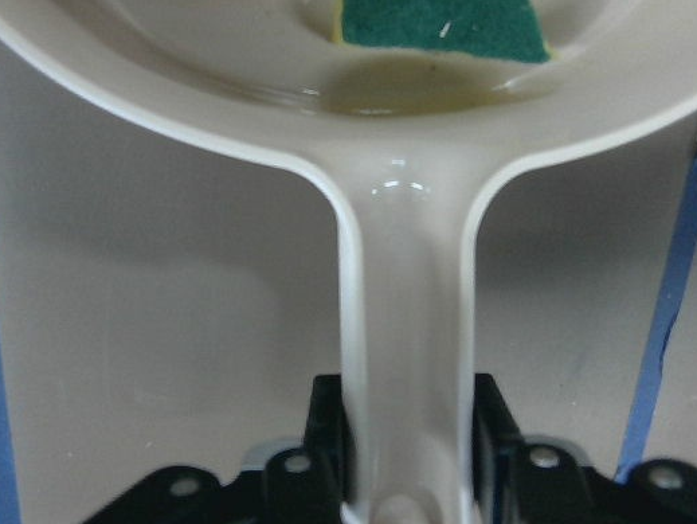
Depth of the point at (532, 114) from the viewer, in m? 0.164 meters
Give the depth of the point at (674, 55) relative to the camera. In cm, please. 15.9 centimeters
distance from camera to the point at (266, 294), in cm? 21.4 centimeters
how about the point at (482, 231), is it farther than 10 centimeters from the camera yes
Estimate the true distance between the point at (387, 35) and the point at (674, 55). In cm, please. 7.8 centimeters
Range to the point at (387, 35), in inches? 7.2 inches
